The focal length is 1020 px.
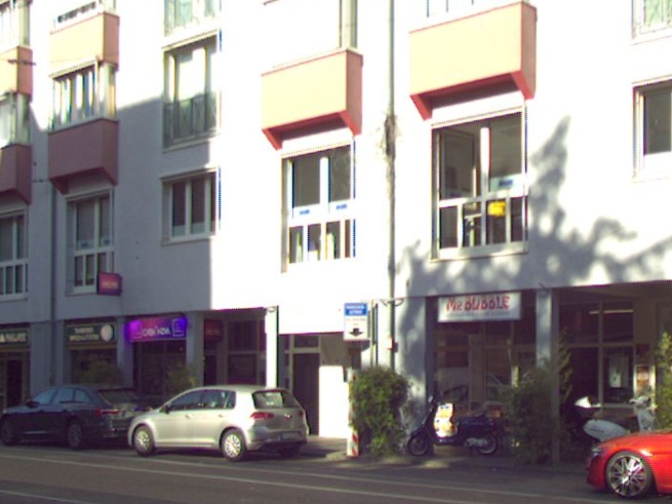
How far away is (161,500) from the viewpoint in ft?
57.6

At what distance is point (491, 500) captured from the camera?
17.4 metres

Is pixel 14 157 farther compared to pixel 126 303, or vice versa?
pixel 14 157

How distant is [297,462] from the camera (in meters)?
19.7

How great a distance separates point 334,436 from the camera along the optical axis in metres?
25.0

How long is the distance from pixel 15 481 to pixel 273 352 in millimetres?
6175

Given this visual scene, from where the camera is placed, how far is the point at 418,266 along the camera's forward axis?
2001 cm

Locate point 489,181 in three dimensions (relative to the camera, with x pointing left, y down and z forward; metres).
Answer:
(-2.90, -1.27, 19.32)

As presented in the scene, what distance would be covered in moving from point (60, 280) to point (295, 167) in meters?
9.28

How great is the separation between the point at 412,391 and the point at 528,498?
3.51 m

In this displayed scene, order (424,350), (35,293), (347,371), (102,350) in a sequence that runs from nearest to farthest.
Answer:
(424,350)
(347,371)
(102,350)
(35,293)

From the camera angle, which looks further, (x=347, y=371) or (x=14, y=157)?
(x=14, y=157)

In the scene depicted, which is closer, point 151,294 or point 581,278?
point 581,278

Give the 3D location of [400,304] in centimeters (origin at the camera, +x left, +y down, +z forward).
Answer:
(-130, 102, 2022)

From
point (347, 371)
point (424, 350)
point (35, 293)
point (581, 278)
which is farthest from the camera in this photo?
point (35, 293)

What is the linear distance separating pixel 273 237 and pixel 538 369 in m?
6.44

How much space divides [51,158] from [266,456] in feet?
41.1

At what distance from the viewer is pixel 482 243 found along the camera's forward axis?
20528 mm

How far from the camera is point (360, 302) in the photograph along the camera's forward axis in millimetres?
20925

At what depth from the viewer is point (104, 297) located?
27353 mm

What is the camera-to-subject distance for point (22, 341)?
29518 mm

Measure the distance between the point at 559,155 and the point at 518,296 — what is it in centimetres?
251

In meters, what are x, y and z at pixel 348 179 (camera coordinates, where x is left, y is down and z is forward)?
(-0.26, -1.44, 21.31)
